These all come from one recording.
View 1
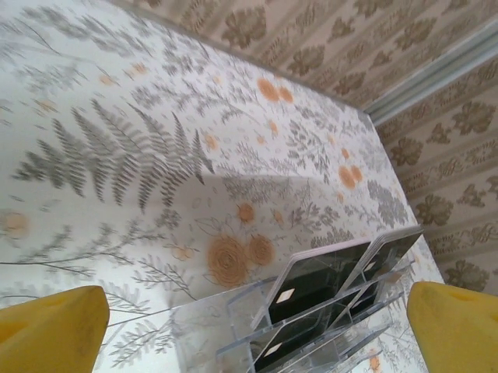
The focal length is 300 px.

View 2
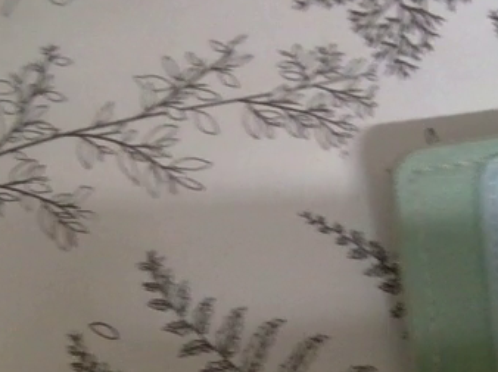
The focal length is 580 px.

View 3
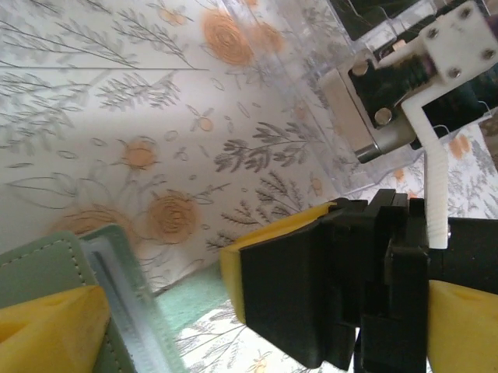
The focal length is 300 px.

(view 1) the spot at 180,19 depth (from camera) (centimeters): 38.0
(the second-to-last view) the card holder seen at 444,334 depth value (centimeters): 9.7
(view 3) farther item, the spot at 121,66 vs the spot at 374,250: spot at 121,66
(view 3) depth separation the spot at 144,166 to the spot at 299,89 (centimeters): 9.2
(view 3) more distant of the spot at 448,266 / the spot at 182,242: spot at 182,242
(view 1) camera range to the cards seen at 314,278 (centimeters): 17.8
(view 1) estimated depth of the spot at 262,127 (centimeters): 38.5
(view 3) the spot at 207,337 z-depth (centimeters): 15.9
